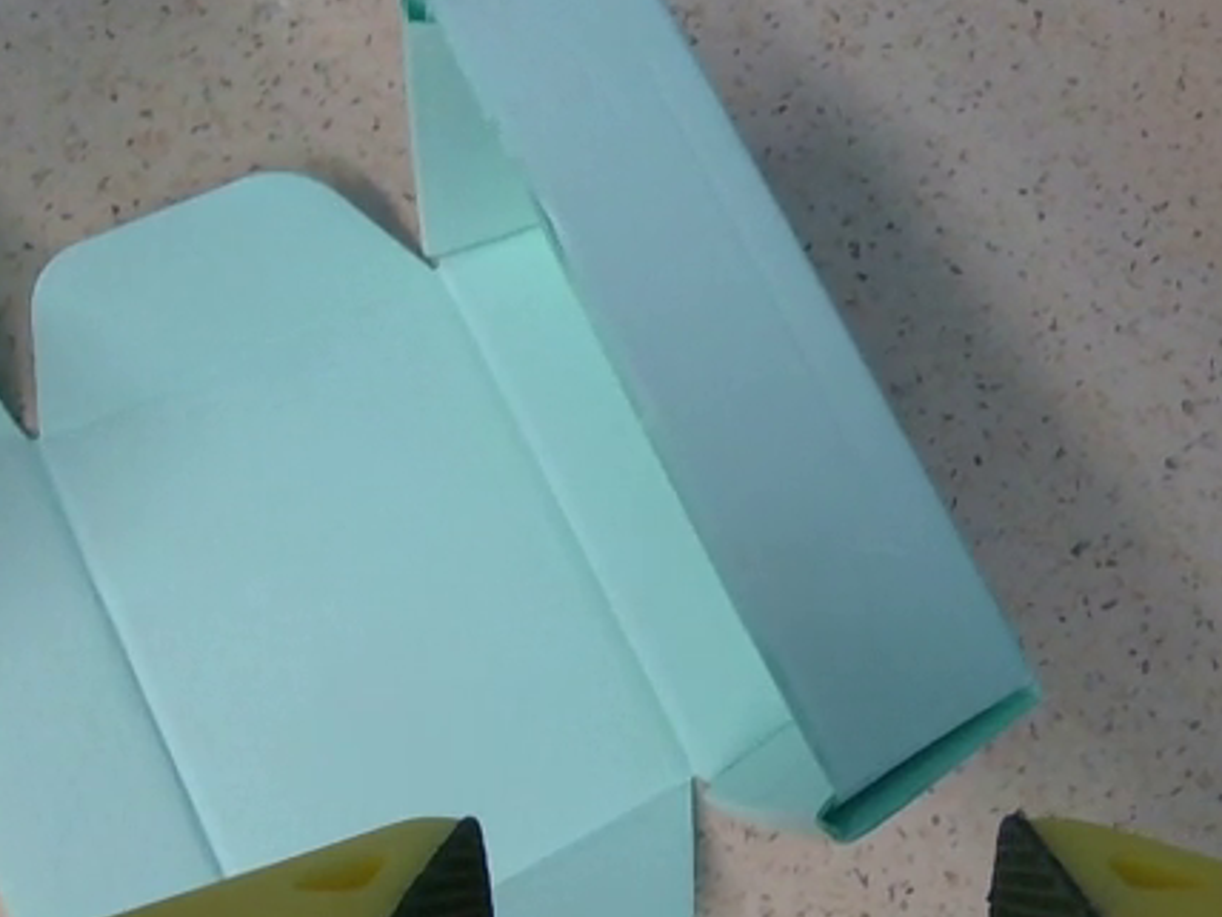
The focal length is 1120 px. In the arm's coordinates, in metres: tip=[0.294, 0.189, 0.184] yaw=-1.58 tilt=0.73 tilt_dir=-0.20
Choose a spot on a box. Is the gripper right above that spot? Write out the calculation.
Box: pixel (669, 392)
Spot straight below the gripper: (615, 794)
Gap right in the image ≈ 0.001 m
Gap up in the image ≈ 0.065 m
Image right, in the arm's axes = (cos(yaw), sin(yaw)) = (cos(-1.58), sin(-1.58)) = (-0.009, -1.000)
Image up, in the arm's axes = (-sin(yaw), cos(yaw)) = (1.000, -0.009)
Move = gap right × image right + gap up × image up = 0.001 × (-0.009, -1.000) + 0.065 × (1.000, -0.009) = (0.065, -0.002) m
Target = tip + move = (0.294, 0.189) + (0.065, -0.002) = (0.359, 0.187) m
Length of the move = √(0.065² + (-0.002)²) = 0.065 m
Lined up (within 0.02 m)? 0.065 ≥ 0.02, so no
